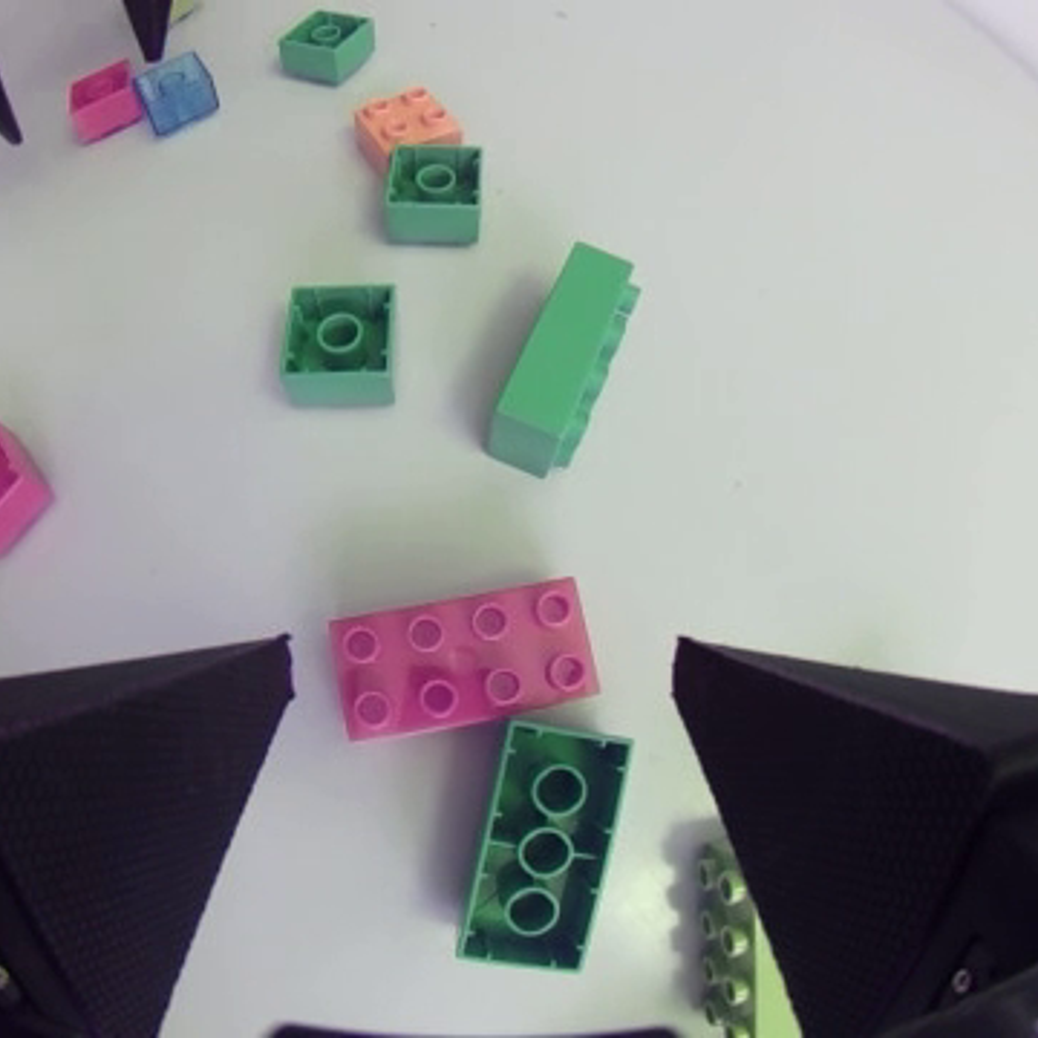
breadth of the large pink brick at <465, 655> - 31 mm.
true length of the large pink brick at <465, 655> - 63 mm.
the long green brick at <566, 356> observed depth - 171 mm.
